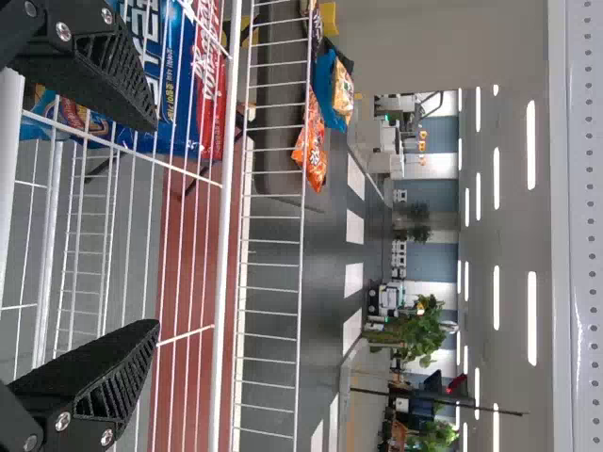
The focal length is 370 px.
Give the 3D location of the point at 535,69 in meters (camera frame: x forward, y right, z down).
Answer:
(1.730, 1.082, -0.730)

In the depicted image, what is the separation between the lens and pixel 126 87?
128 millimetres

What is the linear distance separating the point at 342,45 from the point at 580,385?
5.591ft

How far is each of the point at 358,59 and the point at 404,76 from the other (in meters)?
0.273

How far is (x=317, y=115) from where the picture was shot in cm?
132.7

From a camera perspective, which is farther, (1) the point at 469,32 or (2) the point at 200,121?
(1) the point at 469,32

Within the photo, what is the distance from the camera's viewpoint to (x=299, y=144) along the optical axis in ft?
3.869

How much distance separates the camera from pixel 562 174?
34.0cm

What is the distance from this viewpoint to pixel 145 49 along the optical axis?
38.0cm

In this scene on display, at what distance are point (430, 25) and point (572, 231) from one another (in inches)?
58.96

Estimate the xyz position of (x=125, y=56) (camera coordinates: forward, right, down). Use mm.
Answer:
(124, -60, -56)

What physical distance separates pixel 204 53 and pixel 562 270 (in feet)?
1.417

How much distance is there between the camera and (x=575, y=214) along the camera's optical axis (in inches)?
13.12

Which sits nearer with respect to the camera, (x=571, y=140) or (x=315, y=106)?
(x=571, y=140)

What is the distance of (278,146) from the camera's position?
3.565ft

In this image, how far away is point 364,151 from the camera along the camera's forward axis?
6.612 m

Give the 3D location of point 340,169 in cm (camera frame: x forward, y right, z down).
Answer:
(557.8, 52.3, -80.9)

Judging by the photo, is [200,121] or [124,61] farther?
[200,121]

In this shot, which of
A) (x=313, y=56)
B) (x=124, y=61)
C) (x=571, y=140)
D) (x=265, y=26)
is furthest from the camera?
(x=313, y=56)

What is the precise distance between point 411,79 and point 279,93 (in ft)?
3.572

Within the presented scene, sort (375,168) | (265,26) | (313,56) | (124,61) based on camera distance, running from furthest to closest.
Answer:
(375,168)
(313,56)
(265,26)
(124,61)

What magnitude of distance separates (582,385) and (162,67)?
504mm

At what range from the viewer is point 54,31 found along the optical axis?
0.094 m
